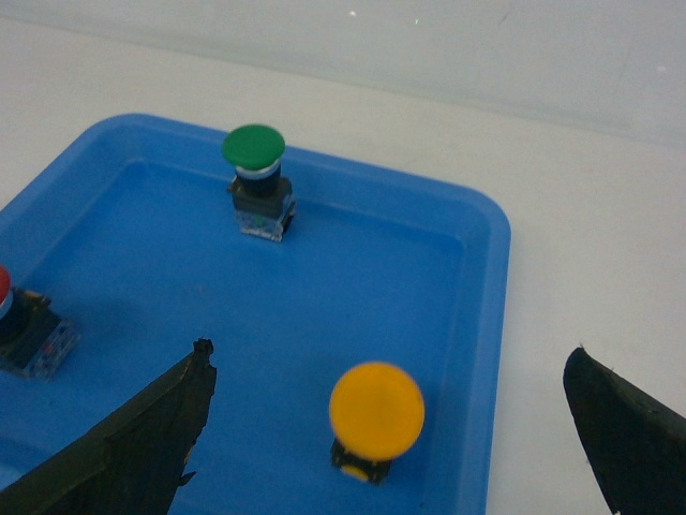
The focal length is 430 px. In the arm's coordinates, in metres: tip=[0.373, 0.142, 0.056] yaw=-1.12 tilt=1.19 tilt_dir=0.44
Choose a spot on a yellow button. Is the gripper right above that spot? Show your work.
Yellow button: pixel (375, 418)
Going straight down, the gripper lands at: (370, 457)
Offset right in the picture ≈ 0.002 m
Offset up in the picture ≈ 0.013 m
Picture right, in the arm's axes = (cos(yaw), sin(yaw)) = (cos(-1.12), sin(-1.12)) = (0.436, -0.900)
Picture up, in the arm's axes = (-sin(yaw), cos(yaw)) = (0.900, 0.436)
Move = offset right · picture right + offset up · picture up = 0.002 · (0.436, -0.900) + 0.013 · (0.900, 0.436) = (0.013, 0.004) m
Goal = tip + move = (0.373, 0.142) + (0.013, 0.004) = (0.386, 0.146) m
Distance to move = √(0.013² + 0.004²) = 0.014 m
Lined up (within 0.02 m)? 0.014 < 0.02, so yes
